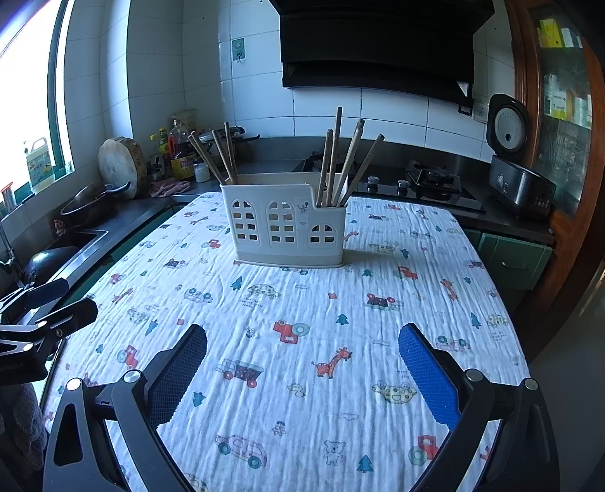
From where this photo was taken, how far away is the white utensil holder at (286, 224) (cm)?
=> 36.3
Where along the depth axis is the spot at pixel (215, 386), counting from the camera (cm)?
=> 22.0
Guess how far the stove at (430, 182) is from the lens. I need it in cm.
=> 81.6
